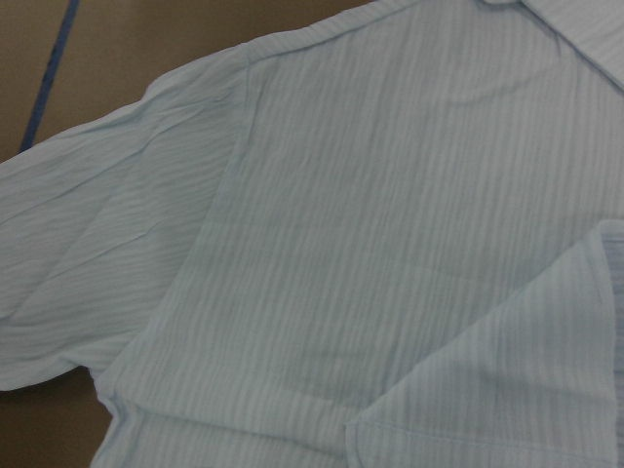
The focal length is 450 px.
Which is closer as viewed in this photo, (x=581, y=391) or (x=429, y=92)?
(x=581, y=391)

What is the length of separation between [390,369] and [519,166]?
4.92 inches

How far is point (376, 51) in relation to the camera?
0.893 ft

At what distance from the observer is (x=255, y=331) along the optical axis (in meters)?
0.249

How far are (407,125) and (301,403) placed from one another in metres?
0.162

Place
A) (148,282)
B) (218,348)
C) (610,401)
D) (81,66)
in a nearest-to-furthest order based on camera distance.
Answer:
(610,401) → (218,348) → (148,282) → (81,66)

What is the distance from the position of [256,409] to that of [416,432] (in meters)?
0.082

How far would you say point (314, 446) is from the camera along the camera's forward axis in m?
0.225

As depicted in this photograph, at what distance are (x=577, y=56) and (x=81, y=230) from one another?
1.025ft

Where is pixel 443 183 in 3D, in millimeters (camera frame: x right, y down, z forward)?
(70, -26, 244)

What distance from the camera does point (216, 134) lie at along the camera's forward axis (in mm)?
285

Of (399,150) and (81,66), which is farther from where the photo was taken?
(81,66)

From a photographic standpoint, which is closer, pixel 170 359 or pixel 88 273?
pixel 170 359

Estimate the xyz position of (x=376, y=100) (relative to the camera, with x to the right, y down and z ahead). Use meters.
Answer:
(0.037, -0.077, 0.265)

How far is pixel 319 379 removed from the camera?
23.5 cm

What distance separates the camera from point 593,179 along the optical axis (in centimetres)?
22.6

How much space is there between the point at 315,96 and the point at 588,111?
0.149 metres

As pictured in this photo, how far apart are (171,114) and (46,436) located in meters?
0.211

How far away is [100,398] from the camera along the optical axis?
0.850 feet

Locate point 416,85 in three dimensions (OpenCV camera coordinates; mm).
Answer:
(60, -85, 261)

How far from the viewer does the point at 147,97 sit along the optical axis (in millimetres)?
302

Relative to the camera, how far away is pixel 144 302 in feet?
0.888

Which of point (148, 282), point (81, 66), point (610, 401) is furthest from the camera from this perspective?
point (81, 66)
